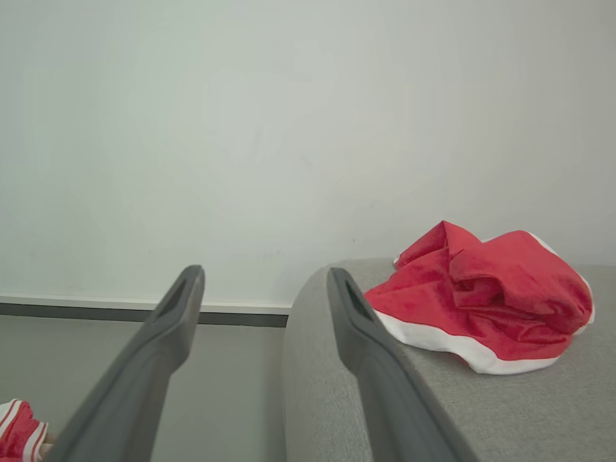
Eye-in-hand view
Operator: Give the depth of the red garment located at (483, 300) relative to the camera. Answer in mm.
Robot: approx. 283 millimetres
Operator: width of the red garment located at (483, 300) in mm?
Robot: approx. 191 millimetres
